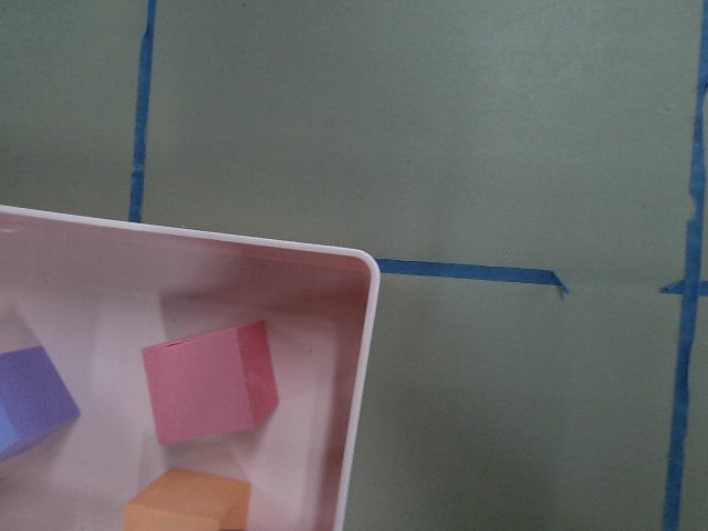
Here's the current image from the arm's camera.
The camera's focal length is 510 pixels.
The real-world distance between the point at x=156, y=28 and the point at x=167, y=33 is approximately 1 cm.
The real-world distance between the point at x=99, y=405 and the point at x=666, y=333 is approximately 41 cm.
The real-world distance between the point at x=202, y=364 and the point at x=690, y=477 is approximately 33 cm.
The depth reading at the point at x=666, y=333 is 34 cm.
